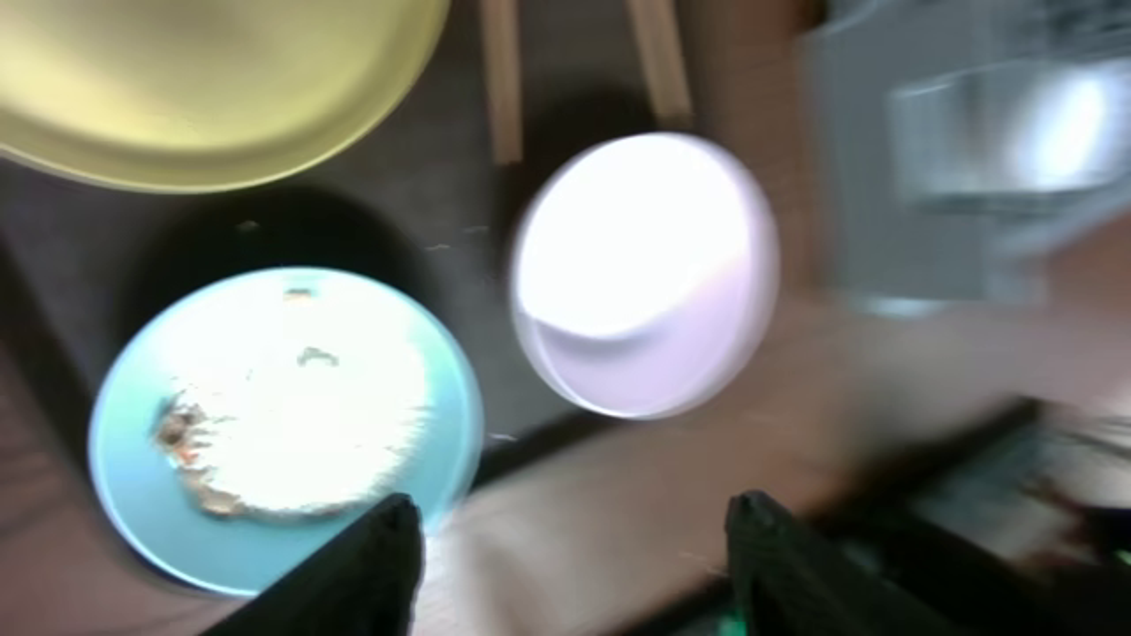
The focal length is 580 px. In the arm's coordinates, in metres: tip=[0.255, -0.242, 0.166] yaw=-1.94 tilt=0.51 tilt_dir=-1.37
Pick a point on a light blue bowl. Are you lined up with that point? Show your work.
Light blue bowl: at (230, 555)
Spot straight below the gripper: (410, 339)
Offset right in the image ≈ -0.068 m
Offset up in the image ≈ -0.076 m
Image right, in the arm's axes = (cos(yaw), sin(yaw)) = (cos(-1.94), sin(-1.94)) = (-0.361, -0.933)
Image up, in the arm's axes = (-sin(yaw), cos(yaw)) = (0.933, -0.361)
Move = offset right * image right + offset up * image up = -0.068 * (-0.361, -0.933) + (-0.076) * (0.933, -0.361) = (-0.046, 0.091) m
New position = tip + move = (0.255, -0.242) + (-0.046, 0.091) = (0.209, -0.151) m
Distance to move = sqrt((-0.046)^2 + 0.091^2) = 0.102 m
Lined up (within 0.02 m)? 0.102 >= 0.02, so no
